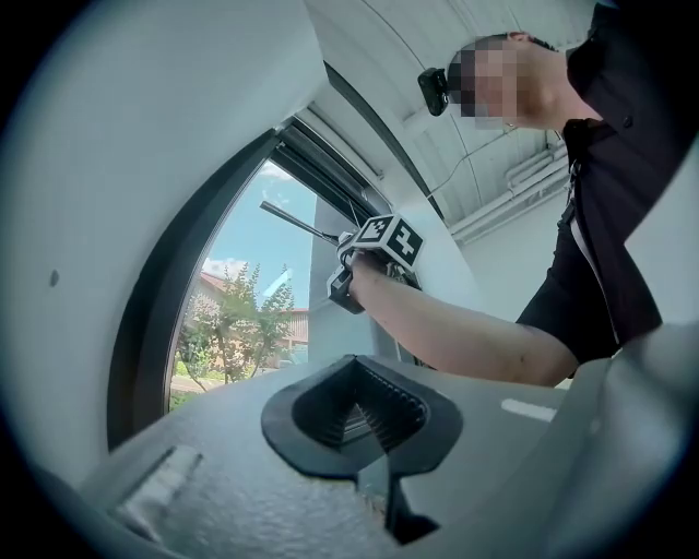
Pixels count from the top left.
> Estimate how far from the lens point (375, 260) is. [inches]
around 10.4 in
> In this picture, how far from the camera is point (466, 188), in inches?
around 67.7 in
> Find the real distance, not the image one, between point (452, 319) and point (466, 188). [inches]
around 92.9 in
